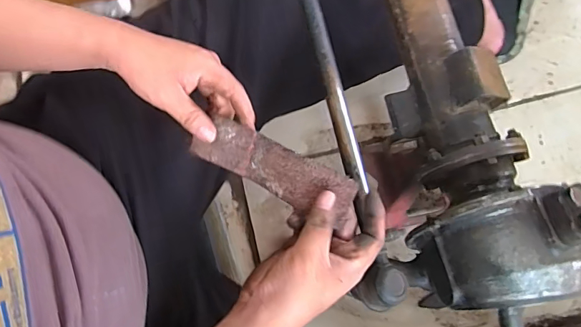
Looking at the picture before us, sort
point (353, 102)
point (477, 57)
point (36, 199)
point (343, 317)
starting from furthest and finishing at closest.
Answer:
point (353, 102)
point (343, 317)
point (477, 57)
point (36, 199)

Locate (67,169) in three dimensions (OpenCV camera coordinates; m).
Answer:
(-0.197, 0.005, 0.384)

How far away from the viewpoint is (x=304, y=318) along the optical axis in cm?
37.4

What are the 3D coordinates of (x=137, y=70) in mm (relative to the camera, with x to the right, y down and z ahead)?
(-150, -91, 425)

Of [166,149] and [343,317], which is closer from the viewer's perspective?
[166,149]

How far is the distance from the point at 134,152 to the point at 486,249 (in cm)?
43.0

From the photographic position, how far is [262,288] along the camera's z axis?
1.241 feet

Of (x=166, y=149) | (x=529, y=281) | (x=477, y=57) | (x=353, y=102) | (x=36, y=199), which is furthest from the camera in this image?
(x=353, y=102)

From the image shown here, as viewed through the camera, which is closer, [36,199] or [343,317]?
[36,199]

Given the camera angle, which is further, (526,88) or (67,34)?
(526,88)

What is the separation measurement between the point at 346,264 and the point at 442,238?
133 millimetres

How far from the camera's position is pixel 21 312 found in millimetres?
280

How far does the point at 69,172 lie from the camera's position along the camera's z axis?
38.2cm

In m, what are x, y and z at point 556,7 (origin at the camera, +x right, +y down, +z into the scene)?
(0.524, -0.307, 0.855)

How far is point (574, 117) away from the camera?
0.81 meters

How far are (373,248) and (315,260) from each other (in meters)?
0.07

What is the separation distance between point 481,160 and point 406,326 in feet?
1.27

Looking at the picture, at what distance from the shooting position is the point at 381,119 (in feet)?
2.76

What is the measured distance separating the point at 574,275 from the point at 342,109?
0.28 metres

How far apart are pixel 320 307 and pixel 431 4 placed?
390mm

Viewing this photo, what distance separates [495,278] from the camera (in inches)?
16.57

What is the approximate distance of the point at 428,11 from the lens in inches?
21.22

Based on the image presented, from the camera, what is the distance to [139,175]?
1.855ft
